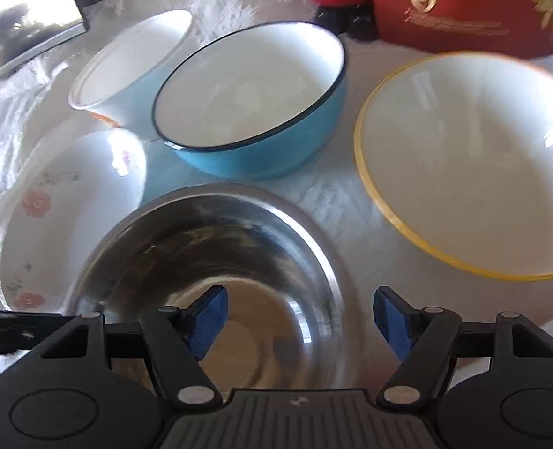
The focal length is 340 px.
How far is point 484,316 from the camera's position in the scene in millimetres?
170

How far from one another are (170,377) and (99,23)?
0.534 metres

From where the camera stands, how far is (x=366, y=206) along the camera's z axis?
23.0 cm

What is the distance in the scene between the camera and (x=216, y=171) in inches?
8.29

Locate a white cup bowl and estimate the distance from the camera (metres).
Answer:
(131, 63), 0.336 metres

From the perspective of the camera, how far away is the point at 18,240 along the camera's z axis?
280 mm

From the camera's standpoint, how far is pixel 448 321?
0.082m

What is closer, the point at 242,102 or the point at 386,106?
the point at 386,106

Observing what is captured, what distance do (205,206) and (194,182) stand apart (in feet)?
0.315

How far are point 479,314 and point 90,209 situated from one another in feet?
1.057

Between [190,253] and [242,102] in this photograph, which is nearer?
[190,253]

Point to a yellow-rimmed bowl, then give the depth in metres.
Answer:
[492,166], 0.211 metres

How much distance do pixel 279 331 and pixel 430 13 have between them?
0.289 metres

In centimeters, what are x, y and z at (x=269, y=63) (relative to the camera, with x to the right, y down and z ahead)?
(-0.7, -12.9, 26.1)

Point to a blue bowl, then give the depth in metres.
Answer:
(258, 100), 0.271 metres

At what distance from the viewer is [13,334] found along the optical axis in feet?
0.513

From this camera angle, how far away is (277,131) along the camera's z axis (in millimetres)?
184

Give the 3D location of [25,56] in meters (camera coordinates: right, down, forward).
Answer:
(-0.453, -0.288, 0.446)

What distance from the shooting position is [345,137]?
265 millimetres

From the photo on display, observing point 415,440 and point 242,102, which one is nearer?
point 415,440
